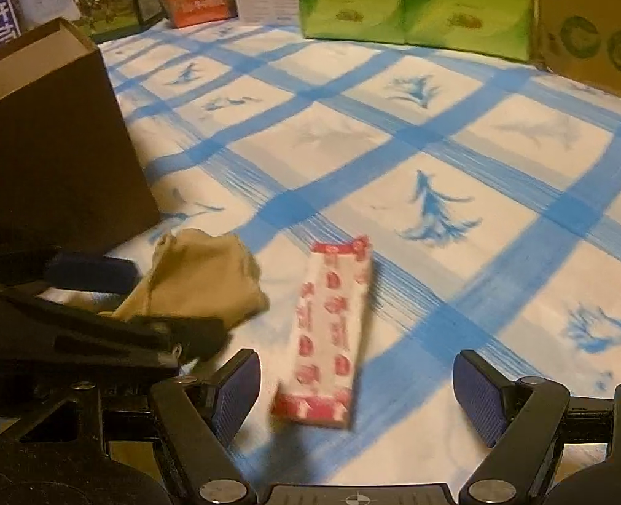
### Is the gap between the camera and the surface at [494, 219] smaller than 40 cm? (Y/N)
Y

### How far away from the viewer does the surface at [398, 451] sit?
15.7 cm

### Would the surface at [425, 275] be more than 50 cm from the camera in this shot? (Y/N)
N

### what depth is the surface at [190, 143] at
35.0 cm

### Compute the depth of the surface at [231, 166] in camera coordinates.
31.5 cm

